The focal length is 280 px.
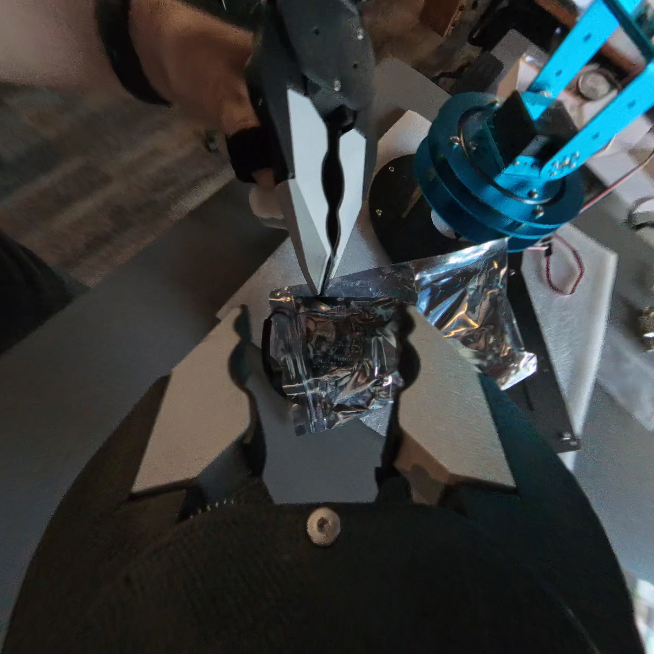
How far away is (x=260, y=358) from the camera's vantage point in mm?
189

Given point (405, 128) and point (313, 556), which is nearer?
point (313, 556)

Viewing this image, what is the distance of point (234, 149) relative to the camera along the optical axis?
0.166m

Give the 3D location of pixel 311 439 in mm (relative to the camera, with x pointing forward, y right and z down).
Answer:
(180, -10, 72)

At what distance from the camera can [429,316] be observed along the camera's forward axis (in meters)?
0.154

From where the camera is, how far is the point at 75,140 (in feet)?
4.513

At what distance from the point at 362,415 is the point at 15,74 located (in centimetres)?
31.8

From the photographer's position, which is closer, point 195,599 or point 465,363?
point 195,599

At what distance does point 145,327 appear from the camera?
0.179 metres

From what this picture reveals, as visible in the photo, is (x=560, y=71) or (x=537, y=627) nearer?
(x=537, y=627)

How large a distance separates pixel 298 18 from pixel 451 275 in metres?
0.144

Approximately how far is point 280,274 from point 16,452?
17.4 centimetres

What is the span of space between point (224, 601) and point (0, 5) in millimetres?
304

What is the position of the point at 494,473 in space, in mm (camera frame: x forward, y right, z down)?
(62, 37, 32)

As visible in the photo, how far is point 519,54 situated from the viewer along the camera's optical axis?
1204 mm

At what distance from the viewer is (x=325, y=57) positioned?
14.8 cm

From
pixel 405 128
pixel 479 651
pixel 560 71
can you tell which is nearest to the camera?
pixel 479 651

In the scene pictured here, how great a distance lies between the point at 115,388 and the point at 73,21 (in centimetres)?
22.0

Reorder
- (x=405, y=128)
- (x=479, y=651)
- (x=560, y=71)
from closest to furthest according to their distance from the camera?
1. (x=479, y=651)
2. (x=560, y=71)
3. (x=405, y=128)

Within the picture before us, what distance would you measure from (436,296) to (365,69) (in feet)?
0.469

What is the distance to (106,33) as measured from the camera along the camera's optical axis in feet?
0.574

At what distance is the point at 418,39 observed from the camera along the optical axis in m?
2.381

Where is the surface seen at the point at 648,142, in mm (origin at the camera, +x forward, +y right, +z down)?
(1074, 1217, -700)
